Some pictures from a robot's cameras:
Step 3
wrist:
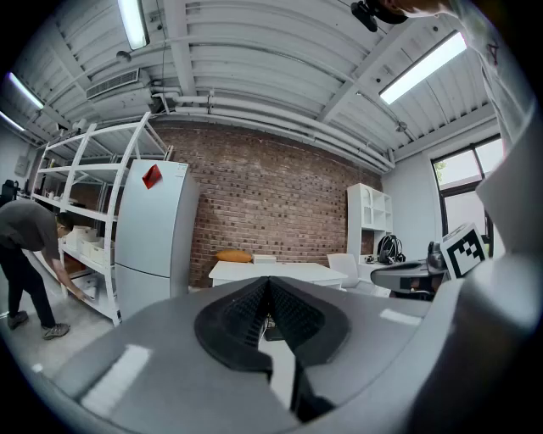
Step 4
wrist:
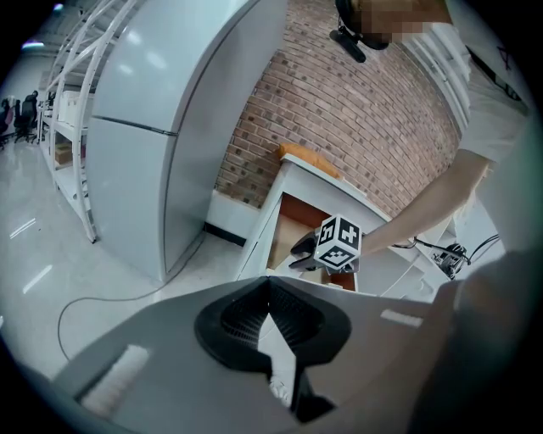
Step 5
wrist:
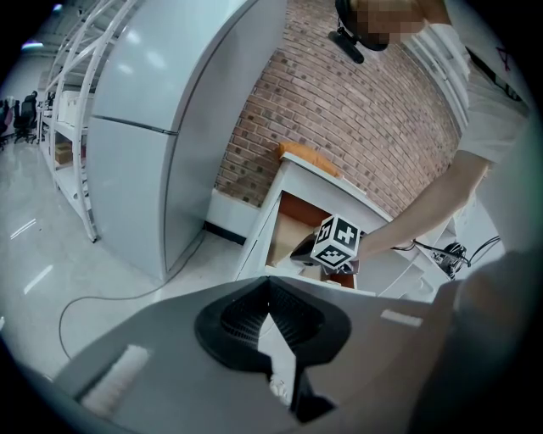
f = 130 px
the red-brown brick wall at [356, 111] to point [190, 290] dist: 1.58 metres
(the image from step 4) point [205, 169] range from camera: 0.59 metres
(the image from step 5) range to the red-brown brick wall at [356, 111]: 0.65 metres
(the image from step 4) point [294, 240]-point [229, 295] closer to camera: point [229, 295]
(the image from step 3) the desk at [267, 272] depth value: 1.08 metres
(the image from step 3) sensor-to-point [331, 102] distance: 1.40 metres
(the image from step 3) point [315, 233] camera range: 1.75 metres
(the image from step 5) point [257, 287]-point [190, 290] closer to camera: point [257, 287]
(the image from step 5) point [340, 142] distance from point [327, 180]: 0.70 metres
